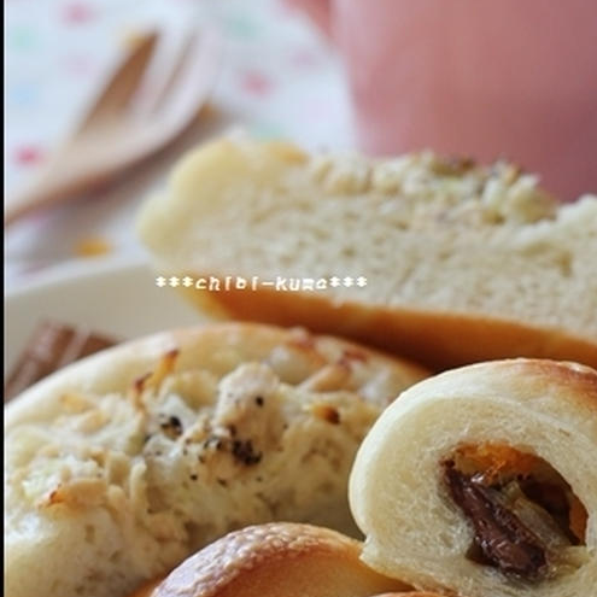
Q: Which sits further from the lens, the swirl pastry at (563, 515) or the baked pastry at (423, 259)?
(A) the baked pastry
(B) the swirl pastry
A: (A)
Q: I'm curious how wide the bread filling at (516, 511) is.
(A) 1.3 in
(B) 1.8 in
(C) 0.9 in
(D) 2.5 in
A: (C)
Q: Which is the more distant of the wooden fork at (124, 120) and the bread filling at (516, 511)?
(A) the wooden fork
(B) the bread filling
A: (A)
